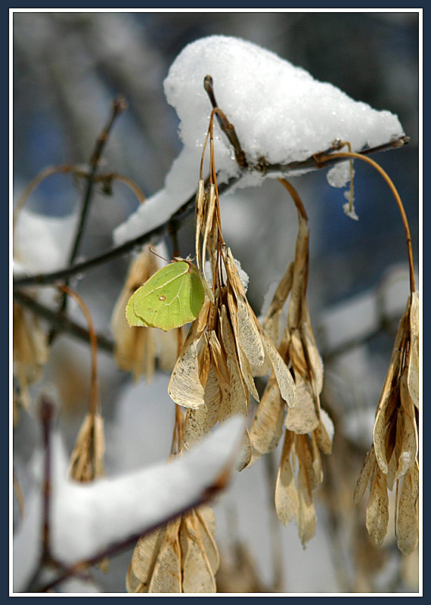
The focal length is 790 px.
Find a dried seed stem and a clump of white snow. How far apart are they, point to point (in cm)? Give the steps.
Dried seed stem: pixel (395, 195), depth: about 31.1 cm
Clump of white snow: pixel (255, 117), depth: about 33.5 cm
Gap in the image plane: about 6.5 cm
Depth gap = 33.5 - 31.1 = 2.4 cm
Distance = sqrt(gap in the image plane^2 + depth gap^2) = sqrt(6.5^2 + 2.4^2) = 6.9 cm
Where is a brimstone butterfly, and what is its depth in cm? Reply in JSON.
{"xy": [167, 297], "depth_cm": 28.0}
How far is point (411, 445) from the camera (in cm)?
29.4
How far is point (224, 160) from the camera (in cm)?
33.7
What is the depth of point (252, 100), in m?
0.339
